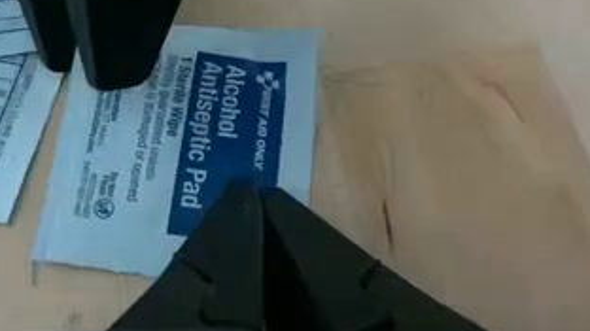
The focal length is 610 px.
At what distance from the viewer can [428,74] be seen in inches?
4.90

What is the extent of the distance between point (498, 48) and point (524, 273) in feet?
0.15

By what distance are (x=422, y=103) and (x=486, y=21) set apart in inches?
0.94

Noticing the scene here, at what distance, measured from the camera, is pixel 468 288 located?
0.11 metres

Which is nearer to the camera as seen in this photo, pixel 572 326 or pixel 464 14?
pixel 572 326

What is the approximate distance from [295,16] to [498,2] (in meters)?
0.04

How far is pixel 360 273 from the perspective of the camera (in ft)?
0.25

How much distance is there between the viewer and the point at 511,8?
13.1 cm

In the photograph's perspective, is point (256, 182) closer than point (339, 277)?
No

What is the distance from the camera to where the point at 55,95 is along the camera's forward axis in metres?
0.12

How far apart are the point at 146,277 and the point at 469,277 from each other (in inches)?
2.16

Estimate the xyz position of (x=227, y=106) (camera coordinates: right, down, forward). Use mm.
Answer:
(-14, -12, 121)

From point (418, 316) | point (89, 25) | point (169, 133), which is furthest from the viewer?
point (169, 133)

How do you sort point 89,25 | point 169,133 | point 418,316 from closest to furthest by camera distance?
1. point 418,316
2. point 89,25
3. point 169,133

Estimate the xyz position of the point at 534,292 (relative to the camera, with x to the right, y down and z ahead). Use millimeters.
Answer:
(38, 20, 108)

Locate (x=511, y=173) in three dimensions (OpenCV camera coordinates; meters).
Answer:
(0.038, 0.001, 0.116)

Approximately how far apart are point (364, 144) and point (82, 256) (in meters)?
0.06

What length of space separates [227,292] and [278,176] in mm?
48

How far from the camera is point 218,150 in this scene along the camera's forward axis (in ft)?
0.39

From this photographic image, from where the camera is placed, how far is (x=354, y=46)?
12.7 cm

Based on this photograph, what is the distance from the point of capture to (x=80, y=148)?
11.7 centimetres

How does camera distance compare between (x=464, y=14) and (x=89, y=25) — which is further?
(x=464, y=14)

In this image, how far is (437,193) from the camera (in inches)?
4.51
